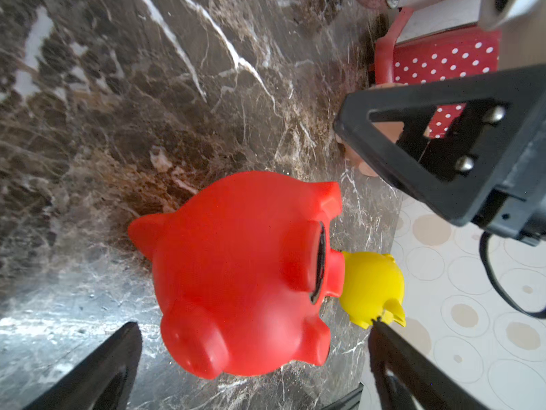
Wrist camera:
Query: If the camera image were flipped horizontally, on which side of the yellow piggy bank located at (372, 284) would the red piggy bank located at (240, 277) appear, left or right?
[1] left [2] right
Result: 2
Query: If you faced the camera, which of your ears, left or right, would be farther from the yellow piggy bank located at (372, 284)?
[1] left [2] right
Result: 2
